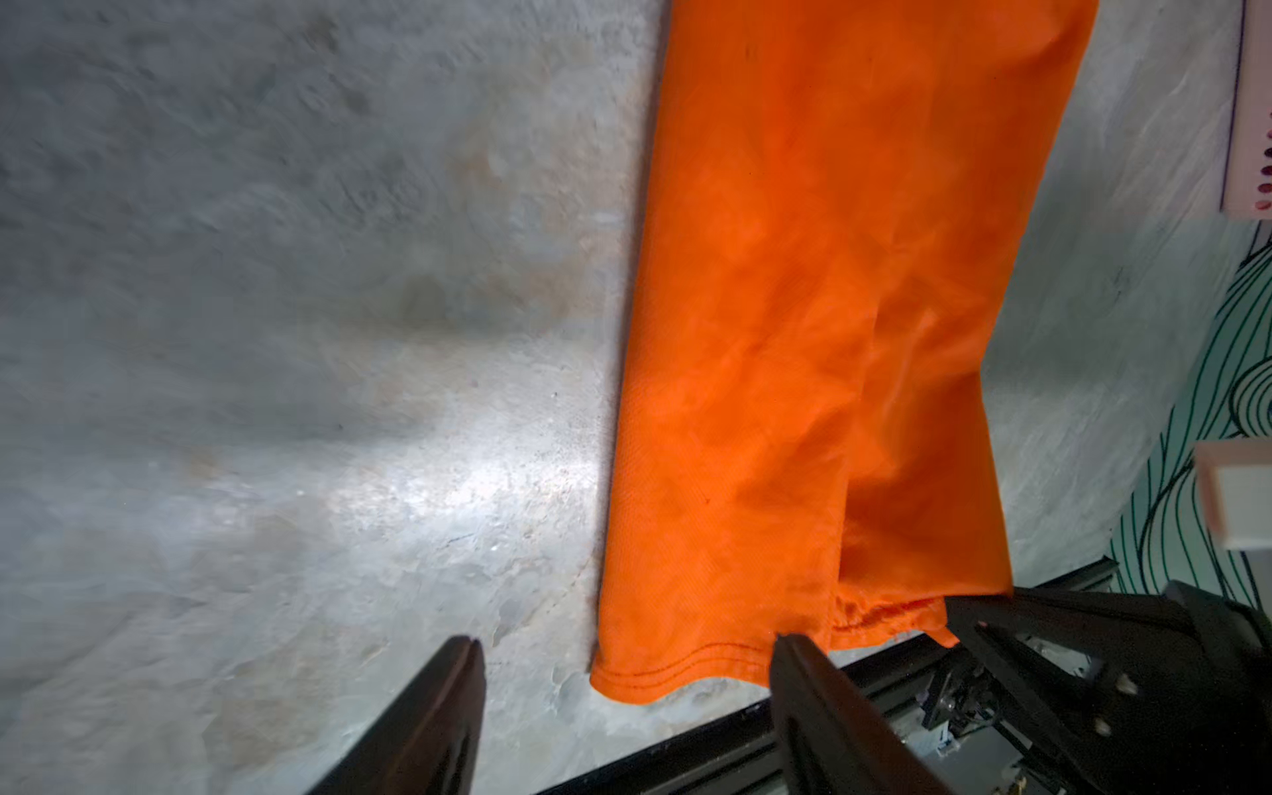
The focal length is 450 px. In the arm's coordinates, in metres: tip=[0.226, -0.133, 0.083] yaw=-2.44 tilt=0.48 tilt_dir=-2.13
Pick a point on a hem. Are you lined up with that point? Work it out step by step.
Hem: at (689, 670)
Spot straight below the gripper: (533, 492)
Error right in the picture ≈ 0.062 m
Error up in the picture ≈ -0.096 m
Picture right, in the arm's axes = (cos(yaw), sin(yaw)) = (cos(-2.44), sin(-2.44)) = (-0.764, -0.645)
Picture up, in the arm's axes = (-sin(yaw), cos(yaw)) = (0.645, -0.764)
Move = error right × picture right + error up × picture up = 0.062 × (-0.764, -0.645) + (-0.096) × (0.645, -0.764) = (-0.109, 0.033) m
Goal = tip + move = (0.226, -0.133) + (-0.109, 0.033) = (0.117, -0.100) m
Distance to move = √((-0.109)² + 0.033²) = 0.114 m
Lined up (within 0.02 m)? 0.114 ≥ 0.02, so no
